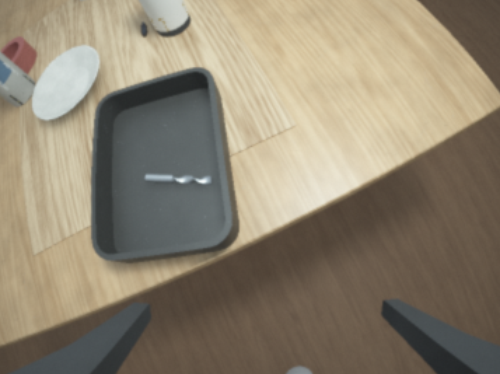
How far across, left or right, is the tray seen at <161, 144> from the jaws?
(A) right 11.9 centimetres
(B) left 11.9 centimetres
(B) left 11.9 centimetres
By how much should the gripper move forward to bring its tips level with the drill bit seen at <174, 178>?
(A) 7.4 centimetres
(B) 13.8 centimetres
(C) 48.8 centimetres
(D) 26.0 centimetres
(D) 26.0 centimetres
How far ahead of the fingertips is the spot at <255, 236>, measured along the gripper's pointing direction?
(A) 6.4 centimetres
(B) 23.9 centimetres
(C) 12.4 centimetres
(B) 23.9 centimetres
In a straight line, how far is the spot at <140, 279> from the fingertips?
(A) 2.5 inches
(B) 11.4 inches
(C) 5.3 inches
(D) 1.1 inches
(B) 11.4 inches
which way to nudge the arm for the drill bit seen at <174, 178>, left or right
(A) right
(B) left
(B) left
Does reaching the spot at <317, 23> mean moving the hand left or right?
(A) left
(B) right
(B) right
